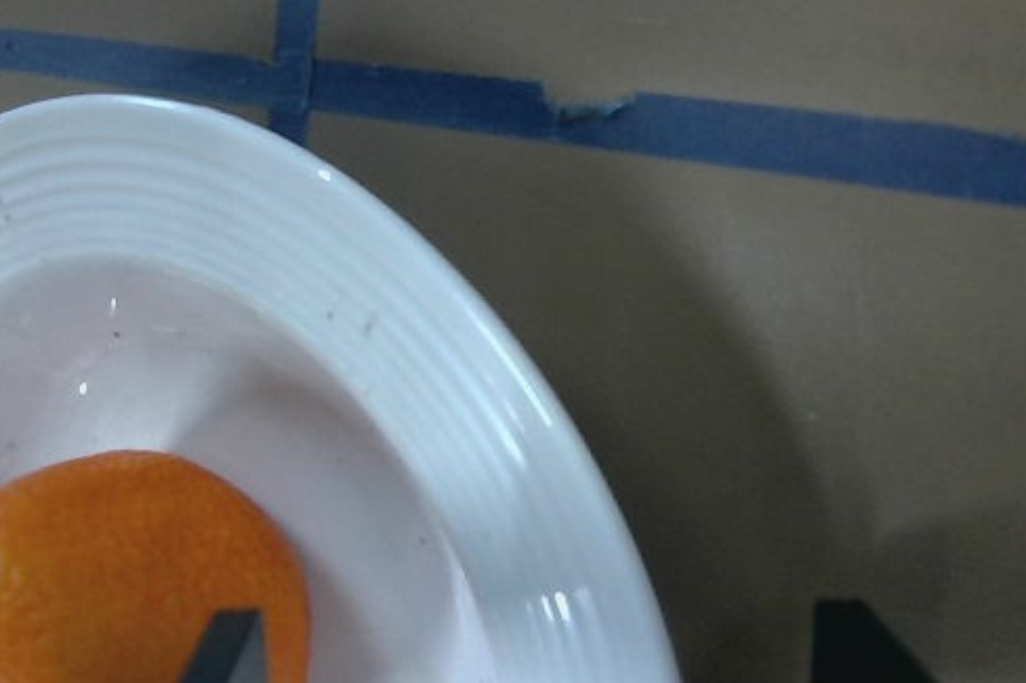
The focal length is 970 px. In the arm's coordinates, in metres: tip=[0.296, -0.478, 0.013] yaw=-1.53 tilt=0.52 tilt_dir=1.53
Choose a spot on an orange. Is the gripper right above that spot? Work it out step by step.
Orange: at (43, 618)
Where the gripper would land: (534, 640)
Offset right in the image ≈ -0.060 m
Offset up in the image ≈ 0.010 m
Image right, in the arm's axes = (cos(yaw), sin(yaw)) = (cos(-1.53), sin(-1.53)) = (0.041, -0.999)
Image up, in the arm's axes = (-sin(yaw), cos(yaw)) = (0.999, 0.041)
Move = offset right · image right + offset up · image up = -0.060 · (0.041, -0.999) + 0.010 · (0.999, 0.041) = (0.008, 0.060) m
Target = tip + move = (0.296, -0.478) + (0.008, 0.060) = (0.304, -0.418) m
Length of the move = √(0.008² + 0.060²) = 0.061 m
Lined up (within 0.02 m)? 0.061 ≥ 0.02, so no
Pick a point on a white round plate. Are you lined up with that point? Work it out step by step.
White round plate: at (104, 272)
Where the gripper would land: (534, 640)
Offset right in the image ≈ -0.083 m
Offset up in the image ≈ 0.060 m
Image right, in the arm's axes = (cos(yaw), sin(yaw)) = (cos(-1.53), sin(-1.53)) = (0.041, -0.999)
Image up, in the arm's axes = (-sin(yaw), cos(yaw)) = (0.999, 0.041)
Move = offset right · image right + offset up · image up = -0.083 · (0.041, -0.999) + 0.060 · (0.999, 0.041) = (0.057, 0.085) m
Target = tip + move = (0.296, -0.478) + (0.057, 0.085) = (0.353, -0.393) m
Length of the move = √(0.057² + 0.085²) = 0.102 m
Lined up (within 0.02 m)? 0.102 ≥ 0.02, so no
